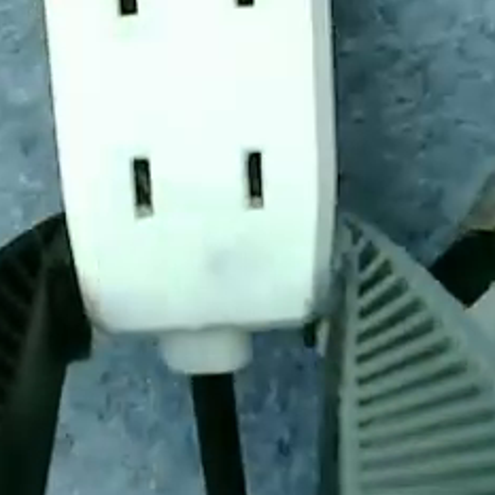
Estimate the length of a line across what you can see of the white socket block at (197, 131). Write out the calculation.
Actual span ~ 3.4 cm
Edges: (56, 141), (334, 122)
Apparent span = sqrt((334 - 56)**2 + (141 - 122)**2) = 279 px
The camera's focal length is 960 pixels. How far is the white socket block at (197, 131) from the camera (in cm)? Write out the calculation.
Distance = focal length * actual span / apparent span = 960 * 3.4 / 279 = 11.7 cm
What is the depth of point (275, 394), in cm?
16.0
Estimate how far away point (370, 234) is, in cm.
12.2
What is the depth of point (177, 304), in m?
0.121
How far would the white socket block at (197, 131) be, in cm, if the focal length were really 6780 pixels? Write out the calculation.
Distance = focal length * actual span / apparent span = 6780 * 3.4 / 279 = 82.6 cm
